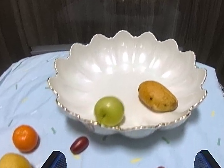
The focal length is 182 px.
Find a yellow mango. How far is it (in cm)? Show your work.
Pixel: (157, 96)
Endpoints: (140, 84), (172, 111)
Span in pixels = sqrt((172 - 140)^2 + (111 - 84)^2) = 42 px
Actual span: about 7.4 cm
Distance from the camera = focal length * actual span / span in pixels = 182 * 7.4 / 42 = 32.1 cm
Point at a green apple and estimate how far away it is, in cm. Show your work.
Pixel: (109, 110)
Endpoints: (93, 111), (124, 111)
Span in pixels = 124 - 93 = 31 px
Actual span: about 4.8 cm
Distance from the camera = focal length * actual span / span in pixels = 182 * 4.8 / 31 = 28.2 cm
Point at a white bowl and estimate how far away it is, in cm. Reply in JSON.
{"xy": [80, 76], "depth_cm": 37.2}
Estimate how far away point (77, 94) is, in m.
0.339
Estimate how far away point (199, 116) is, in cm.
31.8
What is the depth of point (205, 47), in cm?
59.5
